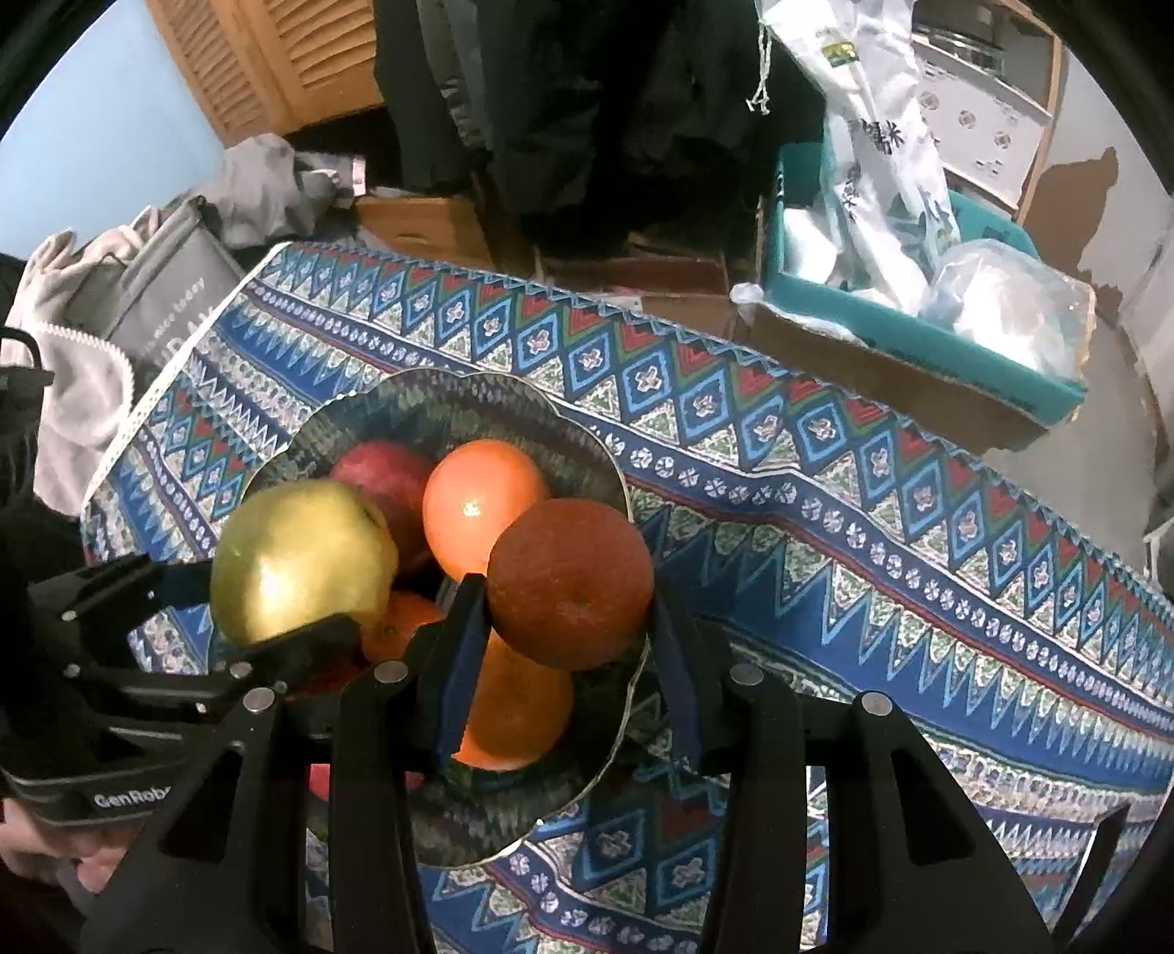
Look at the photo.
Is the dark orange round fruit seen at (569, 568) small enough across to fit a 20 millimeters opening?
Nope.

